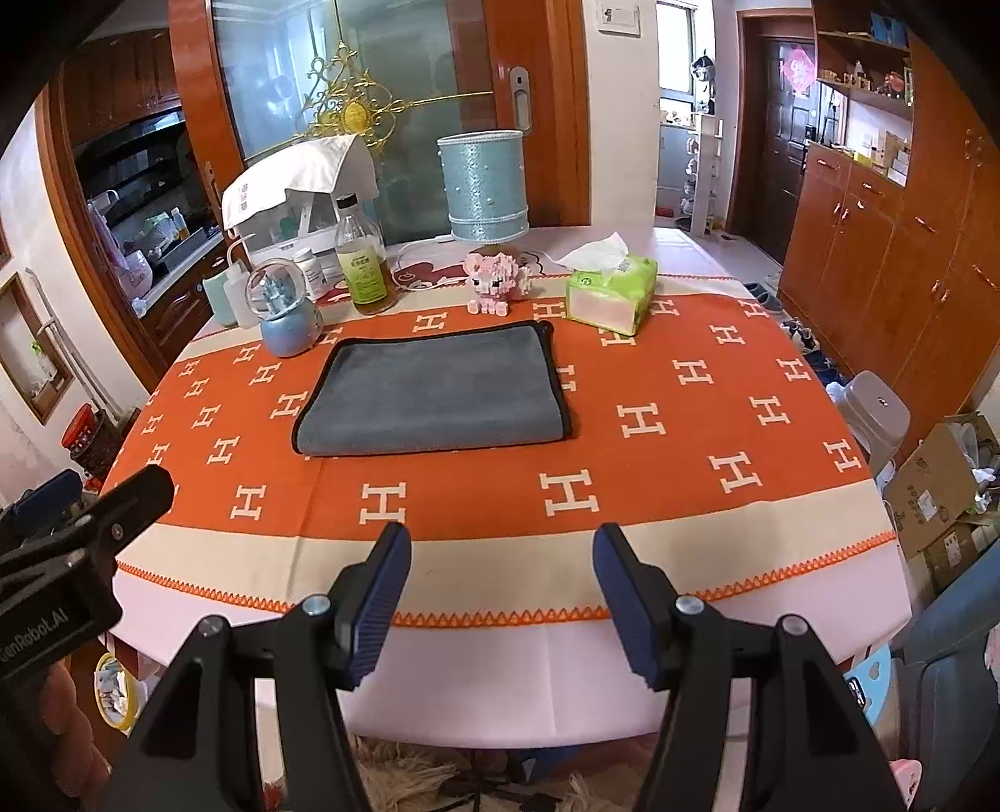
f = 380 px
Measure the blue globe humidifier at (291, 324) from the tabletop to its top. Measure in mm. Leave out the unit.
133

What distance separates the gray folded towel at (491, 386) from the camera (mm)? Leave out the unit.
419

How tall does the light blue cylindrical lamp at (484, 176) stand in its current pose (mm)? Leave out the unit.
237

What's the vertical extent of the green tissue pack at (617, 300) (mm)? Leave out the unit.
69

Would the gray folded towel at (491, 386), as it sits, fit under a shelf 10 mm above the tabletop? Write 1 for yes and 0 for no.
0

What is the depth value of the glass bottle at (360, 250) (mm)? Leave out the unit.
489

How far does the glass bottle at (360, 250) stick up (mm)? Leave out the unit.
171

